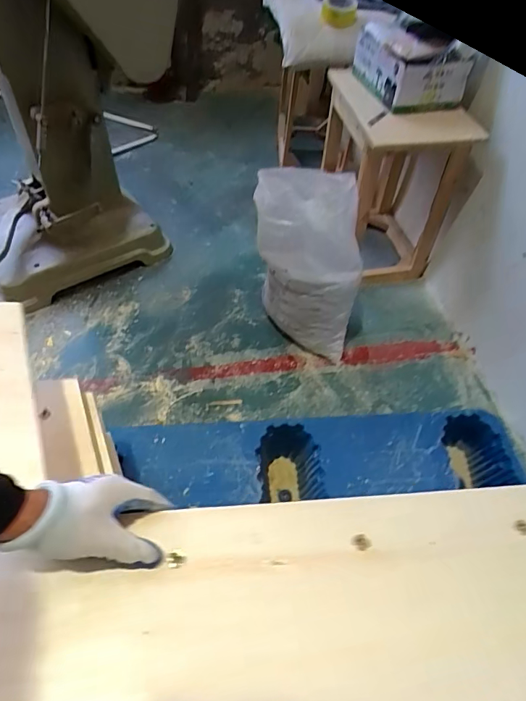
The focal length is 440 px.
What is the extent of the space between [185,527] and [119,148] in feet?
6.17

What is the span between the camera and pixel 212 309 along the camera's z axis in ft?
4.39

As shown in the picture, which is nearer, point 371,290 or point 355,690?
point 355,690

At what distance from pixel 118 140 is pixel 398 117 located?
1.28 m

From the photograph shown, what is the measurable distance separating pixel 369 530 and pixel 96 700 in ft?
0.99

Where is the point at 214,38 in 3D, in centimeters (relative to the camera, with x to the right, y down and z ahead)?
(-24.1, -156.0, 218.7)

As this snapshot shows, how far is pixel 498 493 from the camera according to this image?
1.750ft

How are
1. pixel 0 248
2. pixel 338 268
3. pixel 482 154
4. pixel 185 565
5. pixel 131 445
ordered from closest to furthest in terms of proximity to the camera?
pixel 185 565 → pixel 131 445 → pixel 338 268 → pixel 482 154 → pixel 0 248

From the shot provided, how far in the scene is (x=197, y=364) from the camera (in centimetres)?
121.8

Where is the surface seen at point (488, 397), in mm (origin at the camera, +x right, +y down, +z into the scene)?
(631, 133, 1224)

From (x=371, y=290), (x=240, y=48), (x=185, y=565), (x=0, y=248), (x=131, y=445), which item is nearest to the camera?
(x=185, y=565)

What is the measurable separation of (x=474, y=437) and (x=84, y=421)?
2.829 feet

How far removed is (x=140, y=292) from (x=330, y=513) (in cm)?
107.0

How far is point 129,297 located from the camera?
134.8cm

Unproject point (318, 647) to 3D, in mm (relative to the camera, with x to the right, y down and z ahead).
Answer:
(53, 286, 422)

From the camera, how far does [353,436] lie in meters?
0.95

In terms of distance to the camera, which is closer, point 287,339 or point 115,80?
point 287,339

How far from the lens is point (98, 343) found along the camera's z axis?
124.1 centimetres

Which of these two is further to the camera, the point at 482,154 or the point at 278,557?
the point at 482,154

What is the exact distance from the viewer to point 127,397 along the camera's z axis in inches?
44.57

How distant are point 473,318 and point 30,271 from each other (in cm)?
133.6

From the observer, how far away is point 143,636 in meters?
0.41

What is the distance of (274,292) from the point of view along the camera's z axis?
1.22m
